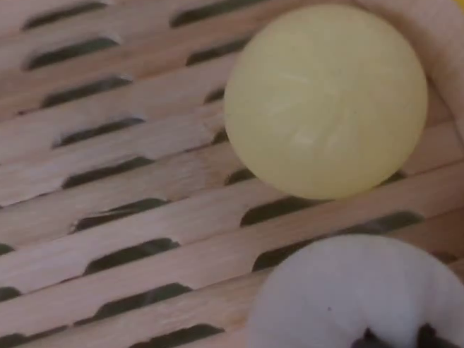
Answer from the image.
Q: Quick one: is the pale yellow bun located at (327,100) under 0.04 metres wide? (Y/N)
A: N.
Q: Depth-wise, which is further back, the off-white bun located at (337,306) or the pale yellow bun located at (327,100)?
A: pale yellow bun
